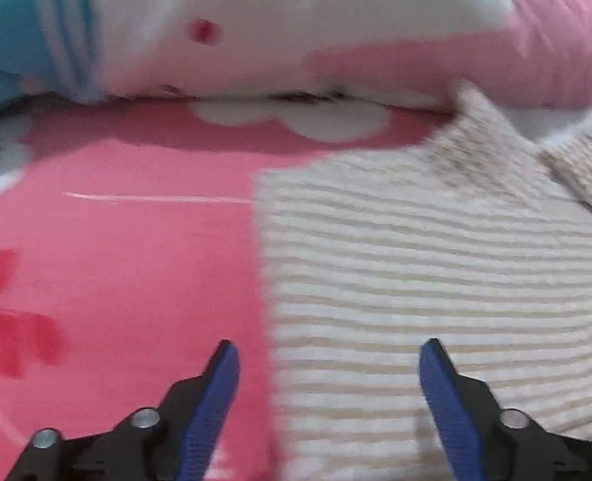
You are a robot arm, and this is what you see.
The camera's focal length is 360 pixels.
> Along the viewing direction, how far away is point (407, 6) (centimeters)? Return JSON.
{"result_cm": 23.2}
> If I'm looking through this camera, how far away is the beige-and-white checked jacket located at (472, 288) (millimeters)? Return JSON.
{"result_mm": 193}
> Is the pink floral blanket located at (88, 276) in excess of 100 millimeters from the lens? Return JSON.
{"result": true}
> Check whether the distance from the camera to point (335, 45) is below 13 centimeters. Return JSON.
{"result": false}
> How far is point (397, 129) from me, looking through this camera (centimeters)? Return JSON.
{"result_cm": 32.3}
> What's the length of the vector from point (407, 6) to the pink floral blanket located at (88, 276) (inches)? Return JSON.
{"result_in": 12.1}
